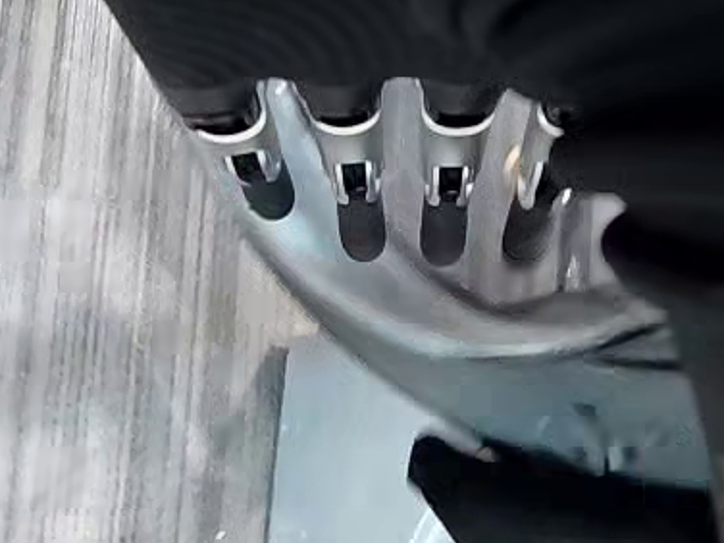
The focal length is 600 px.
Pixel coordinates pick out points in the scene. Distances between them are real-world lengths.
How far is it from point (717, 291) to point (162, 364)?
0.593 meters

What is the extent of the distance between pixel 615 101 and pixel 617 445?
0.272 metres

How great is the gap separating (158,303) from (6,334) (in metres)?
0.127

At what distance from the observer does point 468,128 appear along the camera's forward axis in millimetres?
135

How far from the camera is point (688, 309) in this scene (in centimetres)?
6.4

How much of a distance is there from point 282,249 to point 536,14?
0.610ft

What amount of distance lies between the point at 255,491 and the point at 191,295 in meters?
0.216

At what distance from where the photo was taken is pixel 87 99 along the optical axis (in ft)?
1.966

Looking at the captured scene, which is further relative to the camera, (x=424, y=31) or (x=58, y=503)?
(x=58, y=503)

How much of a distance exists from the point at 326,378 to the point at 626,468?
353 millimetres

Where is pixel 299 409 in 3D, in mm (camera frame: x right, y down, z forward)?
(-65, 145, 625)

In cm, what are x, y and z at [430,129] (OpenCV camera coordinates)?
(1.6, -3.2, 13.9)

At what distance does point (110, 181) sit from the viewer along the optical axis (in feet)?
1.966

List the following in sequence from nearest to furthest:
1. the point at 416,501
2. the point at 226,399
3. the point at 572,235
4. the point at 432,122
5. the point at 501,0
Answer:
the point at 501,0
the point at 432,122
the point at 572,235
the point at 416,501
the point at 226,399

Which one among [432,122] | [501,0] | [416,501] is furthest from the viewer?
[416,501]

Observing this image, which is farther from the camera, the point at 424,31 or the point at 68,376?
the point at 68,376

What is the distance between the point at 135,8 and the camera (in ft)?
0.281

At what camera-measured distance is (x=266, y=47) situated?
0.087 meters

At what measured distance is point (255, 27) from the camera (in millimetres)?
84

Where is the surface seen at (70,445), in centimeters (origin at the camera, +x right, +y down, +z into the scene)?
(-25.5, 15.5, 54.1)

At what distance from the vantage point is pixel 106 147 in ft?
1.978

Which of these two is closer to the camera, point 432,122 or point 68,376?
point 432,122

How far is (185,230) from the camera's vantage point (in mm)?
632
